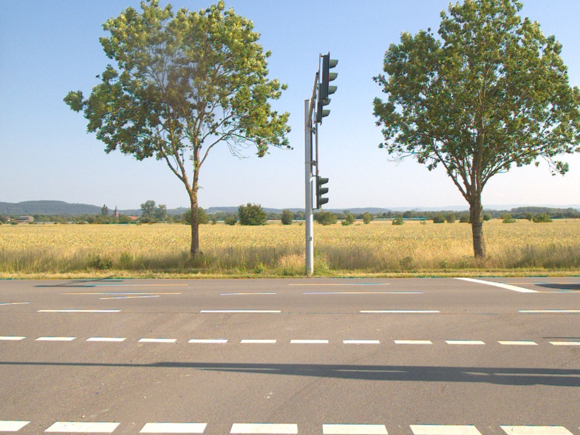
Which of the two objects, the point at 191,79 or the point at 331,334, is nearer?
the point at 331,334

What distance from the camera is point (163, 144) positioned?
3686cm

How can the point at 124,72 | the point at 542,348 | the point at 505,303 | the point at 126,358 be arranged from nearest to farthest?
the point at 126,358, the point at 542,348, the point at 505,303, the point at 124,72

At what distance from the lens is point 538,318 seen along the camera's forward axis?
11671mm

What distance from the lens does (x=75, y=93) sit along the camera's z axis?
30.8 meters

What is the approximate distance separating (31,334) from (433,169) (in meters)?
31.0

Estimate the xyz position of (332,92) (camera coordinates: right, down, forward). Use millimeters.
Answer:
(1172, -3314, 19019)

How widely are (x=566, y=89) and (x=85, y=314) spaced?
87.7 feet

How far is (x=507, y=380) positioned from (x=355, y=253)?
3031cm

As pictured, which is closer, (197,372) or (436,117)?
(197,372)

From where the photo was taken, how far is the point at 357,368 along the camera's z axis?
738cm

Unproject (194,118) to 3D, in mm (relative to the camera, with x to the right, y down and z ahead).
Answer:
(-4746, -4704, 34180)

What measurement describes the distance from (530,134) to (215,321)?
1043 inches

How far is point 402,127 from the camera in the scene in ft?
103

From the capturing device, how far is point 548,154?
2985 cm

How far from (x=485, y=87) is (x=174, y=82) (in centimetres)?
1571

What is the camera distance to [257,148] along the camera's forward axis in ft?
113

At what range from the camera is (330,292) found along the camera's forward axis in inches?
671

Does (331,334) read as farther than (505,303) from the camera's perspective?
No

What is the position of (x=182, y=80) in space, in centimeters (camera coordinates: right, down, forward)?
(-517, -632, 3316)

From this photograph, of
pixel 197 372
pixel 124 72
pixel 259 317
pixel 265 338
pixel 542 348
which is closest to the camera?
pixel 197 372

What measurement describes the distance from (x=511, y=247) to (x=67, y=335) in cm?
3173

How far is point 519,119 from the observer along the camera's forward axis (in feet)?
102
